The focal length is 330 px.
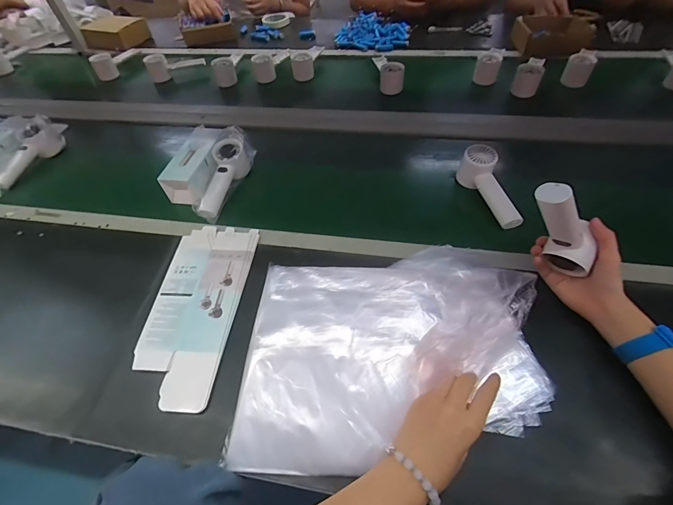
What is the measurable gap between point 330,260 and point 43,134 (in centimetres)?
68.5

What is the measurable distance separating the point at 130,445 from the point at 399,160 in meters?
0.63

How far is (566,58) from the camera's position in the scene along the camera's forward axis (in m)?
0.74

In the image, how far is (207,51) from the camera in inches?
40.04

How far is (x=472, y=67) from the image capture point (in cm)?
81.3

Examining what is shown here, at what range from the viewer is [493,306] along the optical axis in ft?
1.43

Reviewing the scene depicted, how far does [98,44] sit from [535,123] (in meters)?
1.28

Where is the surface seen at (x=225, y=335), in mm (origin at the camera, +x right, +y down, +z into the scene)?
(-150, 112, 454)

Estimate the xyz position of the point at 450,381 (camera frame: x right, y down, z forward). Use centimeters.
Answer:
(12.2, 13.7, 35.7)

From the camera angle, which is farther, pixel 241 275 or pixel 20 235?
pixel 20 235

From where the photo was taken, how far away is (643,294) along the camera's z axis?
0.46 meters

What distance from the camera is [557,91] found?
32.17 inches

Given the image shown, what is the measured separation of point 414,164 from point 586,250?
35.7 cm

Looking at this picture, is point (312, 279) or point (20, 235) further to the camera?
point (20, 235)

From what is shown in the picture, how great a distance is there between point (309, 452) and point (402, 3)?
1.20 meters

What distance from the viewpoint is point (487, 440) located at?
0.38 m

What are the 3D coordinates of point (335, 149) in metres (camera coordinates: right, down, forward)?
(-0.001, -0.219, 0.714)

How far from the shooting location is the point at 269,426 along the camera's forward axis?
1.230 ft

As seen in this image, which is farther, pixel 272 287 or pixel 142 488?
pixel 272 287

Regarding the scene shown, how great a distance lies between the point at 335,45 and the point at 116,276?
84.6 cm

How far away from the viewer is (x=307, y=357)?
0.40 metres

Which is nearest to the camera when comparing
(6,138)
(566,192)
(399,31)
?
(566,192)

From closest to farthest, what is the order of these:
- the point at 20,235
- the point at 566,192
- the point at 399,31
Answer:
the point at 566,192 < the point at 20,235 < the point at 399,31
